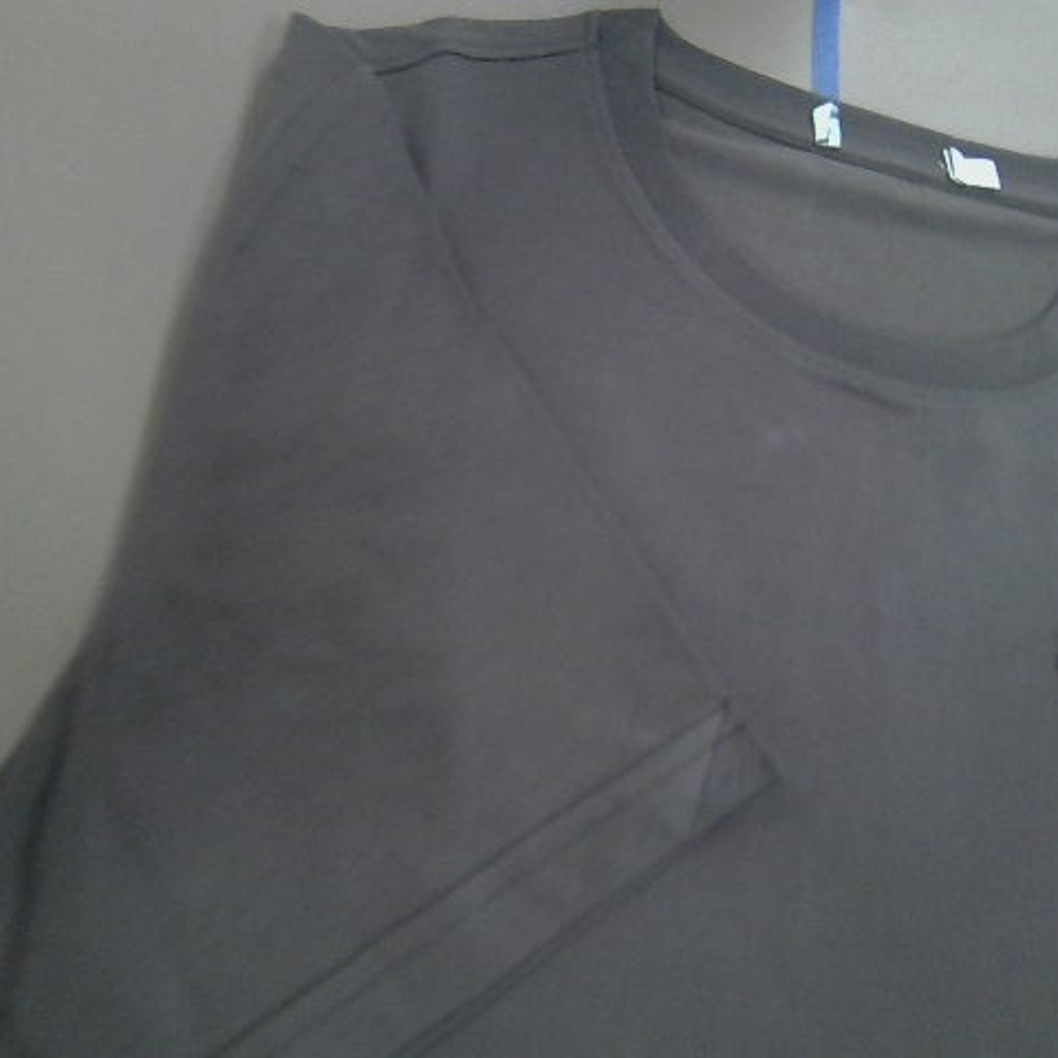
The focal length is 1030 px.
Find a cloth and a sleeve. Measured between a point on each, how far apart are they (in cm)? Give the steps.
Cloth: at (638, 638), depth ≈ 26.5 cm
Sleeve: at (384, 715), depth ≈ 24.3 cm
Gap in the image plane ≈ 6.5 cm
Depth gap = 26.5 - 24.3 = 2.2 cm
Total distance = √(gap in the image plane² + depth gap²) = √(6.5² + 2.2²) = 6.9 cm
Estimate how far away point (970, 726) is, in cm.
28.3
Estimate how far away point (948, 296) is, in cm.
32.7
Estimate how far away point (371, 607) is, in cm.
25.0
